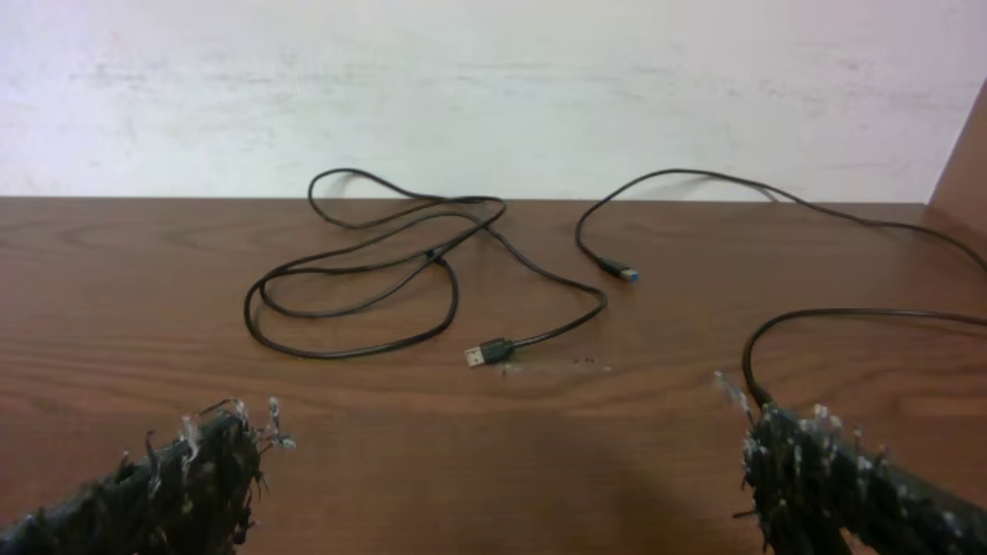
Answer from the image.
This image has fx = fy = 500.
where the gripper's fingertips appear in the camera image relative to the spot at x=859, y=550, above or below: Above.
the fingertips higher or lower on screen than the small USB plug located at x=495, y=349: Lower.
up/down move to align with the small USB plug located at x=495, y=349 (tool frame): Down by 125 mm.
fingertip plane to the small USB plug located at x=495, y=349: 232 mm.
